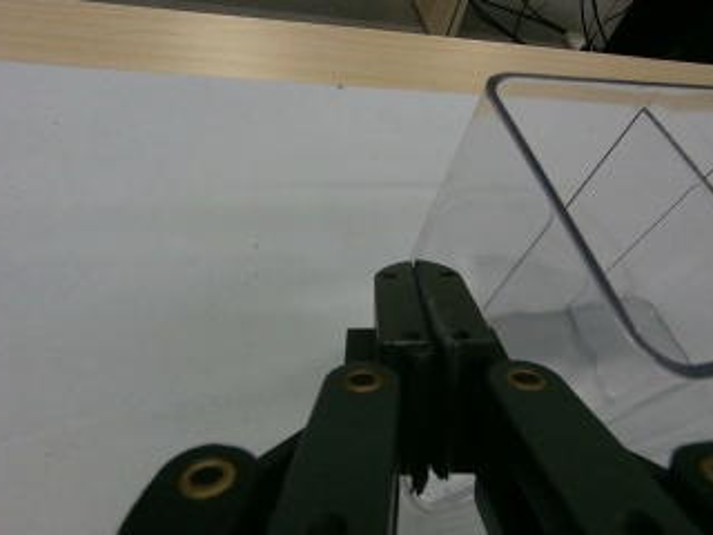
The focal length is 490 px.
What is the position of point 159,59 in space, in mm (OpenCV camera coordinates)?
(-109, -115, 271)

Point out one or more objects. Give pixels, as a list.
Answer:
- clear plastic divided organiser (658, 235)

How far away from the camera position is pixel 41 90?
211 millimetres

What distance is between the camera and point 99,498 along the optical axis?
12.8 centimetres

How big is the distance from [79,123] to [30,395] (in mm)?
118

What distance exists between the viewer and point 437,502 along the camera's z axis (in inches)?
5.33

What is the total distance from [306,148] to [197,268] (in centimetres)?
8.0

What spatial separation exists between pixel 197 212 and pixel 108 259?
36 mm

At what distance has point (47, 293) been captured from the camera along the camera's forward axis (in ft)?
0.520

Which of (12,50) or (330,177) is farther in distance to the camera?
(12,50)

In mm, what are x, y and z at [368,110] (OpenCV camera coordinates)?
(6, -81, 248)

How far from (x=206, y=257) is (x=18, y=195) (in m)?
0.071

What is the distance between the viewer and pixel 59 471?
130mm

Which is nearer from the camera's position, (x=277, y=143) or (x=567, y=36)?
(x=277, y=143)

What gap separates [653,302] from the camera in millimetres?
210

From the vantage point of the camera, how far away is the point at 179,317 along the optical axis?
162mm

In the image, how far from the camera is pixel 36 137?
0.641 ft

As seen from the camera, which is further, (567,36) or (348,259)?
(567,36)
